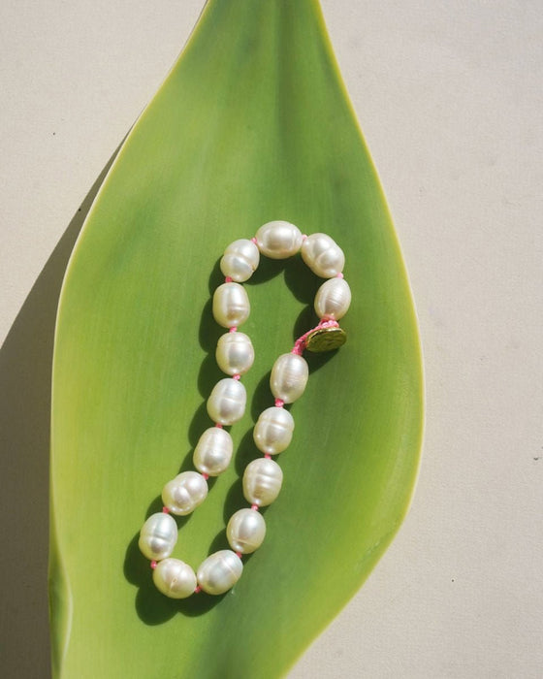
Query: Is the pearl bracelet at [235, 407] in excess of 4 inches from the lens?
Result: Yes
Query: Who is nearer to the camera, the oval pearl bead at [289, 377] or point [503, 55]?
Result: It's the oval pearl bead at [289, 377].
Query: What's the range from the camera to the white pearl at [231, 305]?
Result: Its depth is about 24.3 centimeters.
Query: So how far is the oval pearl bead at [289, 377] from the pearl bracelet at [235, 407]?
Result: Straight line: 1.4 centimeters.
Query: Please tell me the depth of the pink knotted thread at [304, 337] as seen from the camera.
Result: Depth: 24.4 centimeters.
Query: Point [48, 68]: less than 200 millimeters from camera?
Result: No
